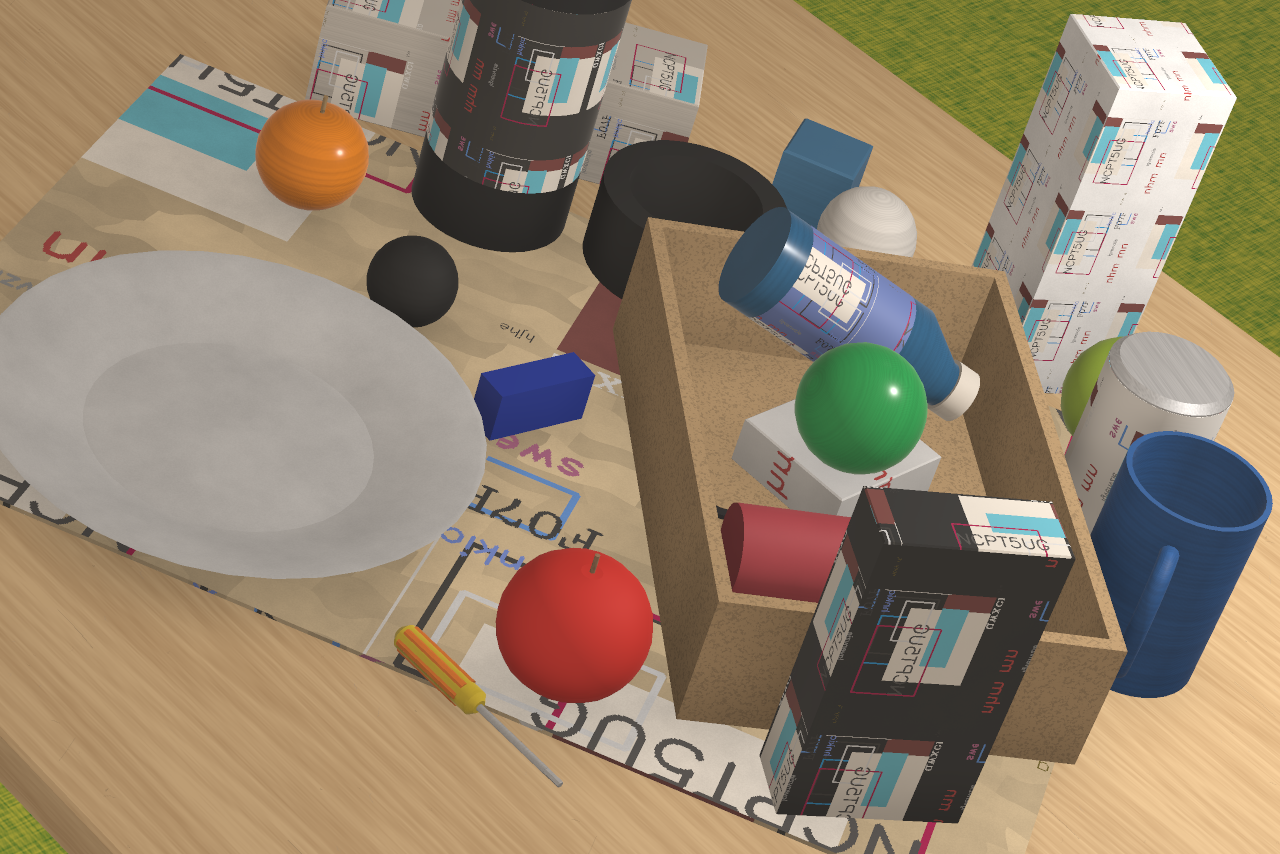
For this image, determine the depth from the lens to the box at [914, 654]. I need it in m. About 1.44 metres
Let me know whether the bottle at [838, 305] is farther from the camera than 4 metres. No
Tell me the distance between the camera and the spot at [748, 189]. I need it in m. About 1.81 metres
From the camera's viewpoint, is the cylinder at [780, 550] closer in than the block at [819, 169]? Yes
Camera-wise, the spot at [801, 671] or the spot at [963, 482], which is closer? The spot at [801, 671]
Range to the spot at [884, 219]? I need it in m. About 1.82 metres
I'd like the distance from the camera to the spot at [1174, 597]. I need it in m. About 1.58 metres
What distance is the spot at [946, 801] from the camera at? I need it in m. About 1.51 metres
